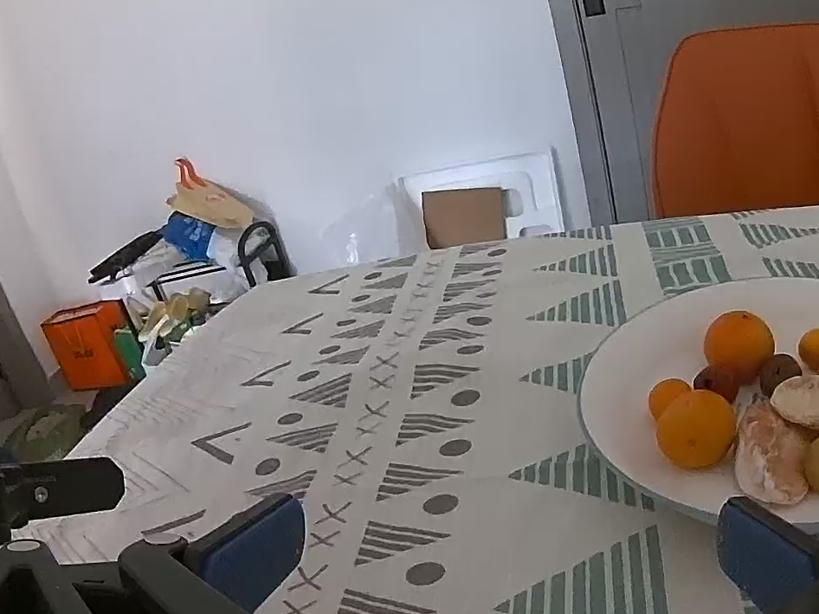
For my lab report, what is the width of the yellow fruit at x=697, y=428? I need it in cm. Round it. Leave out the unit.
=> 4
